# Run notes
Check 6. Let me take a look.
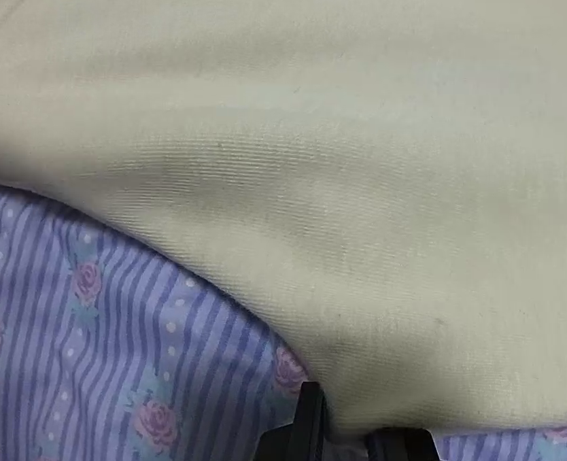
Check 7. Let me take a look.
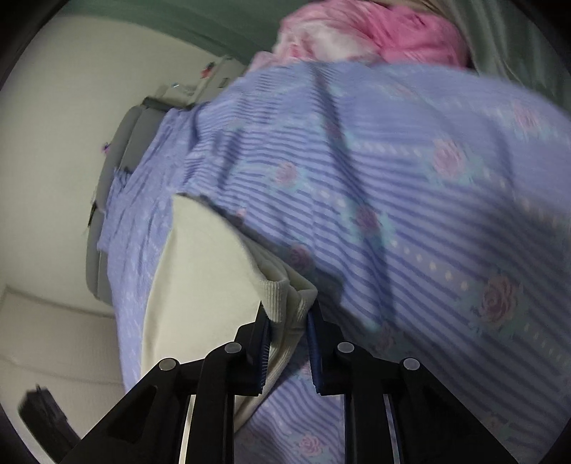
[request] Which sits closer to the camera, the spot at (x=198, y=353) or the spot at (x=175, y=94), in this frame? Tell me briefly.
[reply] Closer: the spot at (x=198, y=353)
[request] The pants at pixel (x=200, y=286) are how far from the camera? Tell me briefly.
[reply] 19.2 cm, roughly.
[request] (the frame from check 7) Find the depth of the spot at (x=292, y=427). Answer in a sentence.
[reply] The camera is 10.4 cm from the spot at (x=292, y=427).
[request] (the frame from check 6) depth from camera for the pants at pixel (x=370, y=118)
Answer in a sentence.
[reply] The camera is 13.4 cm from the pants at pixel (x=370, y=118).
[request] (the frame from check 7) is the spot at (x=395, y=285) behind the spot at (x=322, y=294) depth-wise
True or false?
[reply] False.
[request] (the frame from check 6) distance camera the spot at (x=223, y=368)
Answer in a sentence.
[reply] The depth is 12.0 cm.
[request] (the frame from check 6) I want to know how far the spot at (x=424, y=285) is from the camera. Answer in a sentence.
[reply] The spot at (x=424, y=285) sits about 11.3 cm away.
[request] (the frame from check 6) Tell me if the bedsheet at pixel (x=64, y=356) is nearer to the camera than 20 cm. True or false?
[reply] True.
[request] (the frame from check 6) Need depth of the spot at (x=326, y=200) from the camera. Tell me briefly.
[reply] About 12.4 cm from the camera.
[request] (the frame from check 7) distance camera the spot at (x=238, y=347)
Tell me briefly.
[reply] Estimated at 7.5 cm.
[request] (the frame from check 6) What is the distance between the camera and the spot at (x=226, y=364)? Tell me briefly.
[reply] Somewhere near 12.0 cm.
